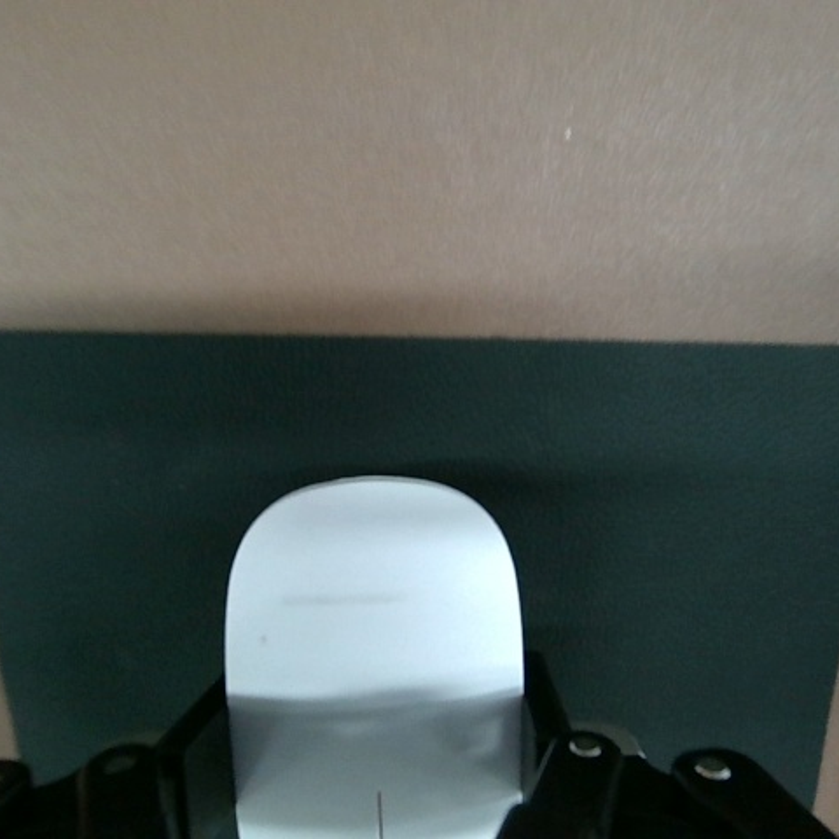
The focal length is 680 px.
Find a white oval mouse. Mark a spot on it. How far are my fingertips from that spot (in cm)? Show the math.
Where the fingertips would meet: pixel (387, 683), depth ≈ 16.4 cm
White oval mouse: pixel (376, 612), depth ≈ 13.4 cm
Ahead = object depth - fingertip depth = 13.4 - 16.4 = -3.0 cm
Right of the fingertips ≈ 0.0 cm
Down from the fingertips ≈ -2.5 cm
Total distance = √(ahead² + right² + down²) = √((-3.0)² + 0.0² + (-2.5)²) = 3.9 cm
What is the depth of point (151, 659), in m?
0.166
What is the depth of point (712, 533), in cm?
15.9
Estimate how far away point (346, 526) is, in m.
0.134
